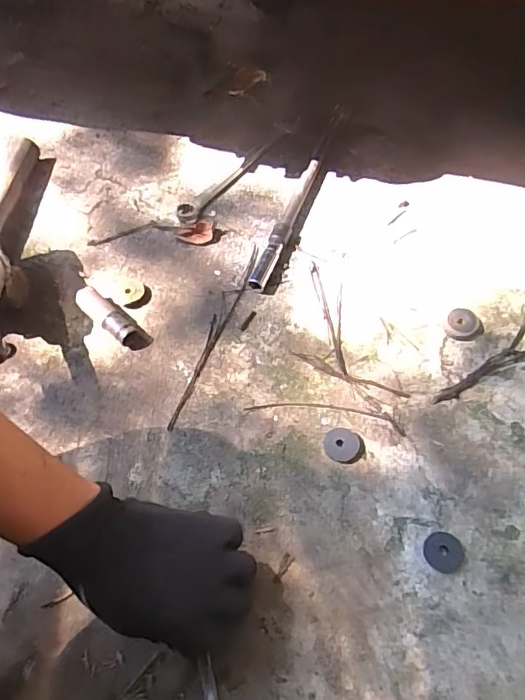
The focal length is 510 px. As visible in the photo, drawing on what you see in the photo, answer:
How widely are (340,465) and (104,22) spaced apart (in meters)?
0.858

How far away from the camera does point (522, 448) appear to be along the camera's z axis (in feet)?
1.508

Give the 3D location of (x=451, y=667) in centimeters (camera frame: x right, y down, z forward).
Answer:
(13.9, 23.4, 37.8)

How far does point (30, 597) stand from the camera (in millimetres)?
418

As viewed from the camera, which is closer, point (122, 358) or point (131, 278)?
point (122, 358)

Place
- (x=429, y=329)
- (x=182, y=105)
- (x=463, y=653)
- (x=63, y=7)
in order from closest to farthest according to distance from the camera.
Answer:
(x=463, y=653), (x=429, y=329), (x=182, y=105), (x=63, y=7)

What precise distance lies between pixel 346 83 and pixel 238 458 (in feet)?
2.030

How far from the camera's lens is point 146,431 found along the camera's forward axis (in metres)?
0.488

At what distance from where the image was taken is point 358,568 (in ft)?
1.365

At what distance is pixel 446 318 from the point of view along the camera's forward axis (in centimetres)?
52.6

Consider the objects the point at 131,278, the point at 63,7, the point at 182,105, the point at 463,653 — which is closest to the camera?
the point at 463,653

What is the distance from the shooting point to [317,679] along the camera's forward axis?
0.380m

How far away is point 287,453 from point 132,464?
14.3cm

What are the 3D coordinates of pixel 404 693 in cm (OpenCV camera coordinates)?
(10.3, 24.9, 37.2)

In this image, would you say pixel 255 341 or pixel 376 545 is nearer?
pixel 376 545

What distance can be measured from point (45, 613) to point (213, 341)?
0.280 m

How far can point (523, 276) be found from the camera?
55.4 cm

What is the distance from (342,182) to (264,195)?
0.101 m

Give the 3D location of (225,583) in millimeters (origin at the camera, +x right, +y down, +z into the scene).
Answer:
(-26, 163, 359)

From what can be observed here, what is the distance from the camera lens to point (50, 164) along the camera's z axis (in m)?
0.695

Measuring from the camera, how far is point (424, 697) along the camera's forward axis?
371 mm

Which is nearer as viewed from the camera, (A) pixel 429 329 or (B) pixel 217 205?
(A) pixel 429 329

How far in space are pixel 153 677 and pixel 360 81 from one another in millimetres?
797
